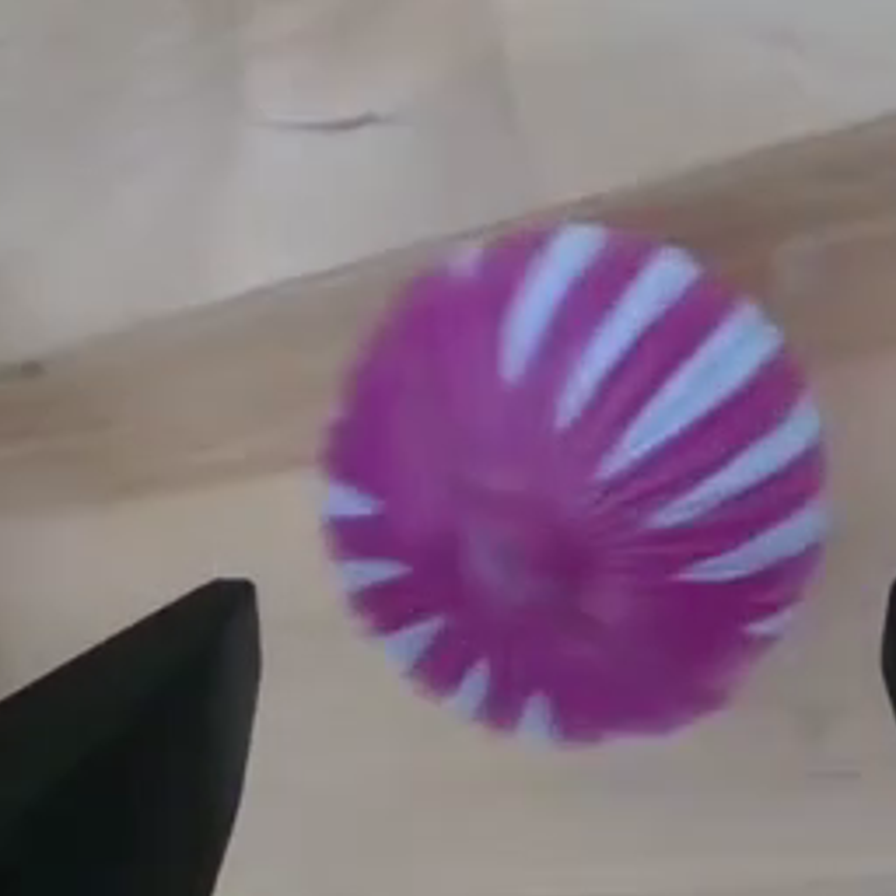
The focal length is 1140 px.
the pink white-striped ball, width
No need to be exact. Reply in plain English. 5 cm
